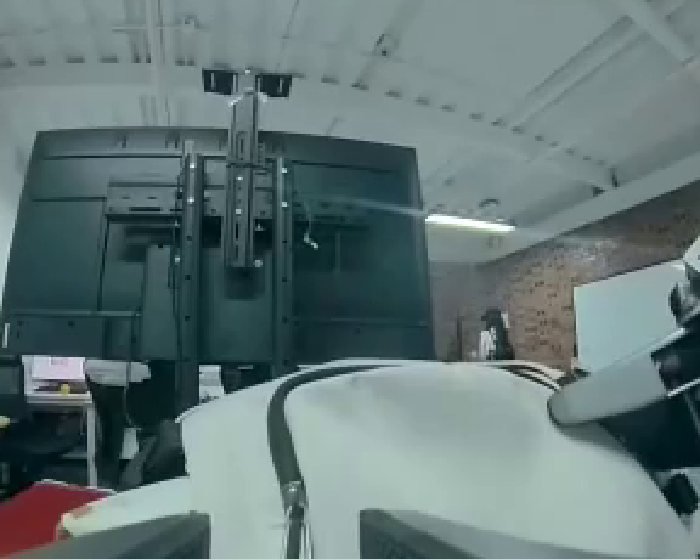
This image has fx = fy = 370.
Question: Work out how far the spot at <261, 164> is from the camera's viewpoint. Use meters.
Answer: around 0.94 meters

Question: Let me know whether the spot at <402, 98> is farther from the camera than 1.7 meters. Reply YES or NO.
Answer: YES

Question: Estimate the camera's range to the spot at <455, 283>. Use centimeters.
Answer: around 541 centimeters

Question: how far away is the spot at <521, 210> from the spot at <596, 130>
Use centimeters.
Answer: around 179 centimeters

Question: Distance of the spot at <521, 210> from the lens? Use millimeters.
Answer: around 4912 millimeters

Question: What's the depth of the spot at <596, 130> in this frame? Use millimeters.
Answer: around 3190 millimeters

